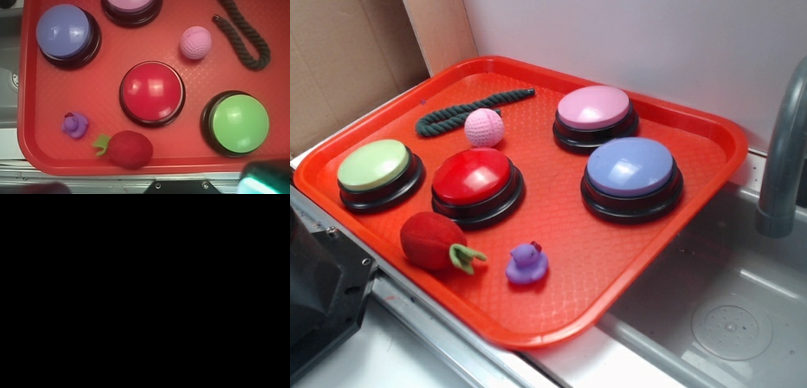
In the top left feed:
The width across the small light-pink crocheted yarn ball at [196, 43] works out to 3.9 centimeters.
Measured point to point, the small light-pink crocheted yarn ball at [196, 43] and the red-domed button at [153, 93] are 8.0 centimeters apart.
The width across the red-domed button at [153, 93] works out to 8.0 centimeters.
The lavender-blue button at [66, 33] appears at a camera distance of 26.9 centimeters.
